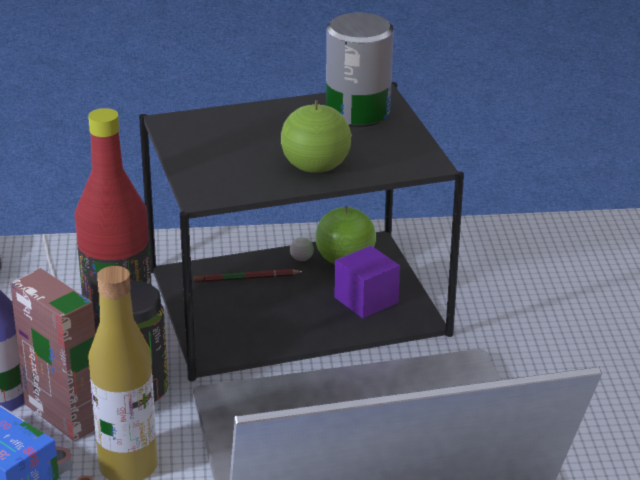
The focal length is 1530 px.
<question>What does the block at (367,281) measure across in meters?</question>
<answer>Roughly 0.07 m.</answer>
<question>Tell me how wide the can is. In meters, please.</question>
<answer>Roughly 0.07 m.</answer>
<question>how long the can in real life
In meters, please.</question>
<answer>Roughly 0.13 m.</answer>
